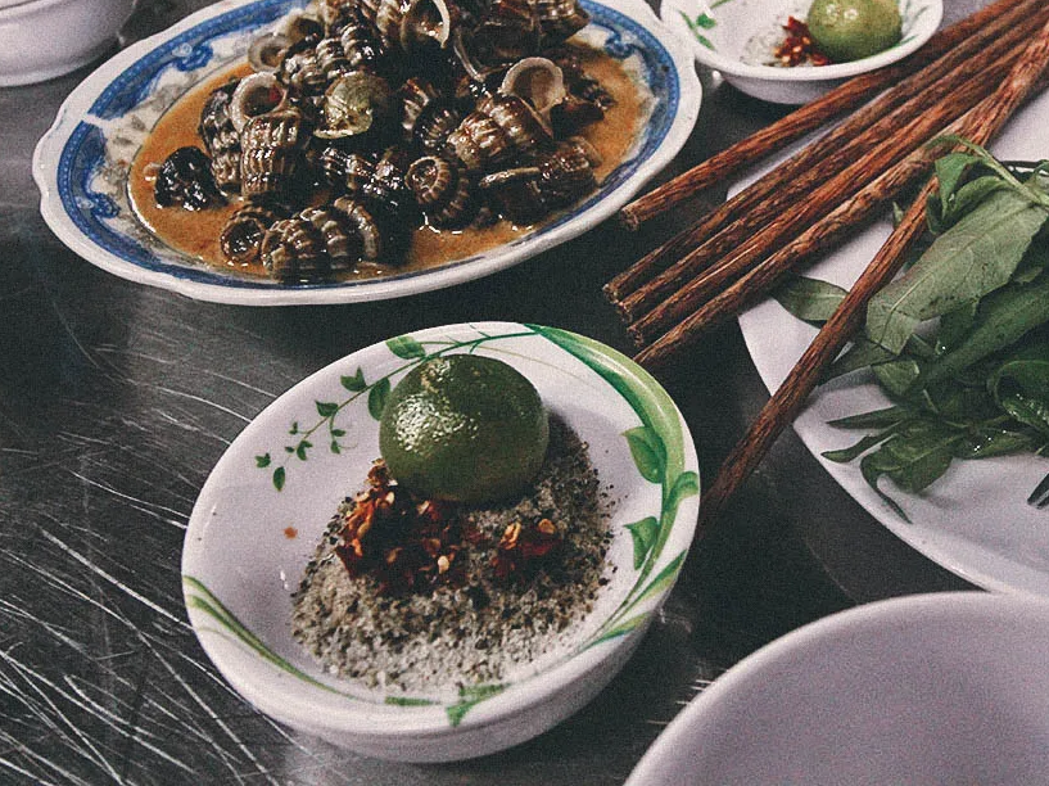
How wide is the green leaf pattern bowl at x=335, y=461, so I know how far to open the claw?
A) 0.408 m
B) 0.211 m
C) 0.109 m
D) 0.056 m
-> C
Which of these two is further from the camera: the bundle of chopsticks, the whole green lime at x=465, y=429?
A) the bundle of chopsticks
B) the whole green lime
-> A
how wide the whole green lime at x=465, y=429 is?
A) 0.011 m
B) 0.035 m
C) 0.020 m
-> B
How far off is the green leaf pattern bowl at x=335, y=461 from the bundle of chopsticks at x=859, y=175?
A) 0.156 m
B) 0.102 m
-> A
